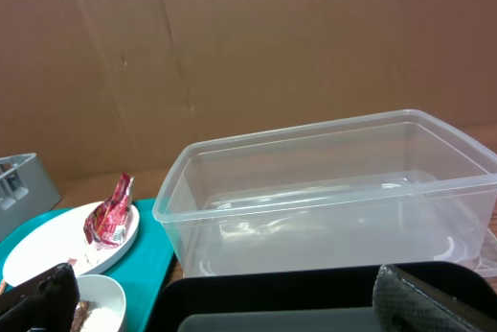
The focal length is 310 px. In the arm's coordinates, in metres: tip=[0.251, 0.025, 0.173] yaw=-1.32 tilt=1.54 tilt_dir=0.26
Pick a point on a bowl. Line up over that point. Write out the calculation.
Bowl: pixel (100, 289)
Going straight down, the gripper lands: below the picture
Gap right in the picture: about -0.161 m
Gap up in the picture: about 0.158 m
Picture right, in the arm's axes = (cos(yaw), sin(yaw)) = (cos(-1.32), sin(-1.32)) = (0.248, -0.969)
Picture up, in the arm's axes = (-sin(yaw), cos(yaw)) = (0.969, 0.248)
Move = gap right * picture right + gap up * picture up = -0.161 * (0.248, -0.969) + 0.158 * (0.969, 0.248) = (0.113, 0.195) m
Goal = tip + move = (0.251, 0.025) + (0.113, 0.195) = (0.364, 0.220) m
Length of the move = sqrt(0.113^2 + 0.195^2) = 0.225 m
Lined up to begin with (within 0.02 m)? 0.225 >= 0.02, so no
